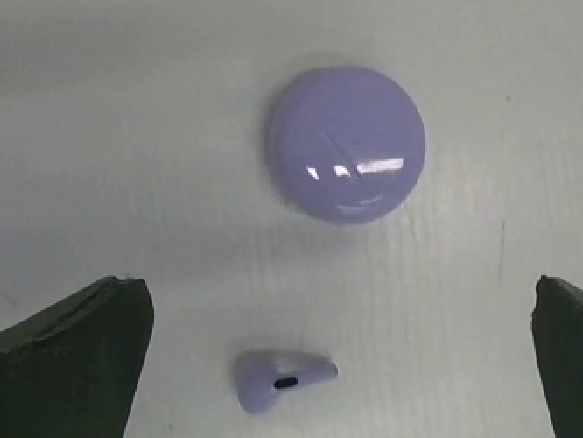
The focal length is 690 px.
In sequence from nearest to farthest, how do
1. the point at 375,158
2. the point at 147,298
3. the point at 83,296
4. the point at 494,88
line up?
the point at 83,296, the point at 147,298, the point at 375,158, the point at 494,88

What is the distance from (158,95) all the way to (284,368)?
96 millimetres

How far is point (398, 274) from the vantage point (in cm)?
23.2

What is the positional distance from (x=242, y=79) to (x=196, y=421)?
0.111m

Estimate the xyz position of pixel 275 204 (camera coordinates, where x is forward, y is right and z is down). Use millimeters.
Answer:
(224, -5, -5)

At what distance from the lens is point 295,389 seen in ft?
0.719

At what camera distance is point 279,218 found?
0.736 ft

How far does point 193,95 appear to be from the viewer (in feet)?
0.712

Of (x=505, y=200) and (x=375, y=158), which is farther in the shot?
(x=505, y=200)

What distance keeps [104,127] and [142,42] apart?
1.12 inches

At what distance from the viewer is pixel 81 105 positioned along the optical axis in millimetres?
212

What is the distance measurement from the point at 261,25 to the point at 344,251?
0.078 metres

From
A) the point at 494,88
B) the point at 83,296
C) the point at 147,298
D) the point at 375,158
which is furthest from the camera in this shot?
the point at 494,88

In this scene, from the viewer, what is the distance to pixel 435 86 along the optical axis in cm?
22.9

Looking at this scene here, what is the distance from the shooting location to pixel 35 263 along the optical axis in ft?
0.702

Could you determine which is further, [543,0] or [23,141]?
[543,0]

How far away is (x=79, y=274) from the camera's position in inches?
8.51

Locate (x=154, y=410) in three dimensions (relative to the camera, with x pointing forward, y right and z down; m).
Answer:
(0.223, -0.043, 0.061)

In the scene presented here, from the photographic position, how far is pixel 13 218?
21.2 cm

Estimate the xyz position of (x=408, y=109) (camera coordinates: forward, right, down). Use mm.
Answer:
(213, 37, -34)

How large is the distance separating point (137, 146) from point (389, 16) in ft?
0.302

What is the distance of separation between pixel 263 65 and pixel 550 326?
12.7cm

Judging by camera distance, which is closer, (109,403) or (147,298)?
(109,403)
